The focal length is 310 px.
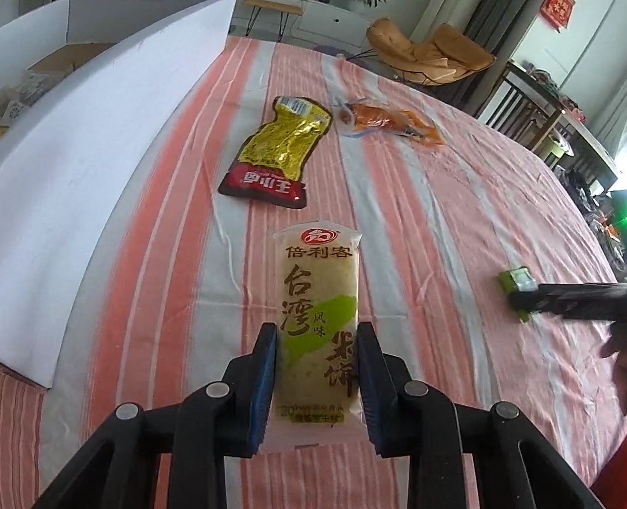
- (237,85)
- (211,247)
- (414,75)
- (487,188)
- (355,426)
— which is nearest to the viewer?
(355,426)

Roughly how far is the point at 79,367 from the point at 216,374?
7.8 centimetres

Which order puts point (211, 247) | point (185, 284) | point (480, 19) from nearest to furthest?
1. point (185, 284)
2. point (211, 247)
3. point (480, 19)

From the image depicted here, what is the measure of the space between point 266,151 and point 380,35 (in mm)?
1993

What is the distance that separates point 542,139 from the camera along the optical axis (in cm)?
154.6

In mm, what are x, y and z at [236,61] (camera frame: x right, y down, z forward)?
(-115, -286, 377)

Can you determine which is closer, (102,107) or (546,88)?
(102,107)

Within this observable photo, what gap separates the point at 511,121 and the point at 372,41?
1.210 metres

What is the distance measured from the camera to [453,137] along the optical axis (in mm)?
455

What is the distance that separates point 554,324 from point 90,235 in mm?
436

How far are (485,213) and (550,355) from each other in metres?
0.191

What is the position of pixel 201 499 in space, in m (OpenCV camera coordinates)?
(-0.021, 0.046, 0.041)

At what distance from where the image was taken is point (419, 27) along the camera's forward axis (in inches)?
83.43

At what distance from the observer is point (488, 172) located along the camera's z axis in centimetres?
42.1

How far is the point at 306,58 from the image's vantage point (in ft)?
1.507

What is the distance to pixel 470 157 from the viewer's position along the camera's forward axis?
42.7 cm

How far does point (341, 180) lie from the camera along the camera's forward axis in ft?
0.897

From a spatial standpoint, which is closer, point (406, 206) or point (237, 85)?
point (406, 206)

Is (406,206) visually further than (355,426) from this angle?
Yes

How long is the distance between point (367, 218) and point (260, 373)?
0.190 metres

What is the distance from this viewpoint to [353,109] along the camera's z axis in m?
0.339

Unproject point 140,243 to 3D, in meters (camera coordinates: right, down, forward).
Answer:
(-0.110, -0.007, 0.172)

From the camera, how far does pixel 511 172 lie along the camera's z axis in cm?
47.8
